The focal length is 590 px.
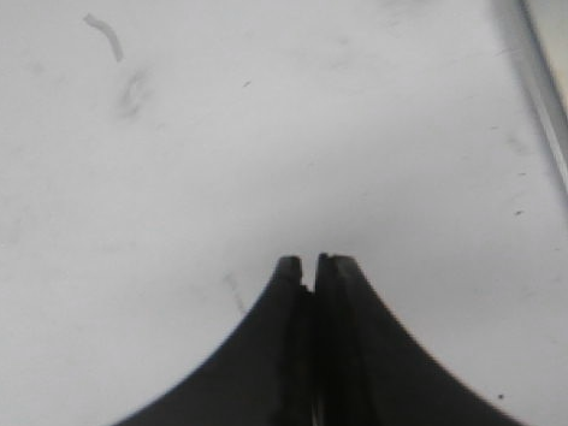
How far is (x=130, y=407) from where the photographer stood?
36.8cm

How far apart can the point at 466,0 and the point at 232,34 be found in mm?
138

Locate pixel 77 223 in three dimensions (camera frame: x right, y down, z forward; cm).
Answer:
(-12.4, 0.6, 36.7)

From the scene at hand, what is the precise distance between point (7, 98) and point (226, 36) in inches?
5.48

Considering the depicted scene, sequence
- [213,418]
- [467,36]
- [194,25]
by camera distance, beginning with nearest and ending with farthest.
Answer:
1. [213,418]
2. [467,36]
3. [194,25]

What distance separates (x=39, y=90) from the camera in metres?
0.366

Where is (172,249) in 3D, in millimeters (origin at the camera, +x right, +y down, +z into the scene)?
(-66, 21, 360)

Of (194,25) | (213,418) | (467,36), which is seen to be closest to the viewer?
(213,418)

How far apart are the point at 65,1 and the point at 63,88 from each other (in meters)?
0.053

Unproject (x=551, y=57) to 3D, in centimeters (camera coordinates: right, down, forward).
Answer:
(13.6, -7.9, 28.8)

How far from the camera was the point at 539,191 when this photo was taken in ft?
1.074

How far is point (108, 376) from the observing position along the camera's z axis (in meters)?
0.368

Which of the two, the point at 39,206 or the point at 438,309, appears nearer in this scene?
the point at 438,309

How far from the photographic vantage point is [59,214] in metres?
0.368

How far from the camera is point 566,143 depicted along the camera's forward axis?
11.52 inches

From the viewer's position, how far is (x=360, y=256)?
34.4 cm

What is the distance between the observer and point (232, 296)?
1.167 ft

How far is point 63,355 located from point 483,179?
0.269 meters

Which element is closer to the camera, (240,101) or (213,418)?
(213,418)

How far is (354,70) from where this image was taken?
1.113 ft

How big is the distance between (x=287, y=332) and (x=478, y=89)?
0.281 m

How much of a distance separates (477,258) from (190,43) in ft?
0.689
